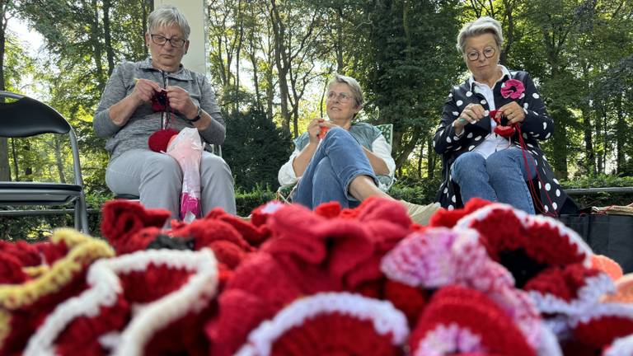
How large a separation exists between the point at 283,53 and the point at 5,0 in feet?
13.7

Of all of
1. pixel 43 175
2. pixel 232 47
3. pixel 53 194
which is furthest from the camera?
pixel 232 47

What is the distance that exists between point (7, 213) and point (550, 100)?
8627mm

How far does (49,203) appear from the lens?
80.9 inches

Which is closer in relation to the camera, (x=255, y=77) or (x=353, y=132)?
(x=353, y=132)

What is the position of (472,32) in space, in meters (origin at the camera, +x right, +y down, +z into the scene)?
(0.75, -0.70, 2.43)

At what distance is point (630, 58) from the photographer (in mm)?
7215

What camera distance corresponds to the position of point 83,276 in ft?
1.20

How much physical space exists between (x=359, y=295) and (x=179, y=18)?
6.82ft

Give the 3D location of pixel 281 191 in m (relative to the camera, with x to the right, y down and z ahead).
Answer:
(-0.18, 0.07, 2.53)

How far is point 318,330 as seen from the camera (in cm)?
33

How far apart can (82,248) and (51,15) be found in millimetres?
6703

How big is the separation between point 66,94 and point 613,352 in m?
6.79

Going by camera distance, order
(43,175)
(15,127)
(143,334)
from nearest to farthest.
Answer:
1. (143,334)
2. (15,127)
3. (43,175)

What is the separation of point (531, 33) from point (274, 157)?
20.8 feet

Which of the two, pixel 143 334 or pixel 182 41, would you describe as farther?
pixel 182 41

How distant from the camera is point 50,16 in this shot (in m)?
6.02

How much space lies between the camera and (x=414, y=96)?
8.87 m

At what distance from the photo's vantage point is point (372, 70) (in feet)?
29.9

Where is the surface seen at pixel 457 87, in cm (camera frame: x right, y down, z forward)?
(70, -45, 249)

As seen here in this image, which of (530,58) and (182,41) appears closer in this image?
(182,41)

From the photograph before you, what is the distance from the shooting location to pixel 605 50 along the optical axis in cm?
882

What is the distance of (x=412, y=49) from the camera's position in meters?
8.88
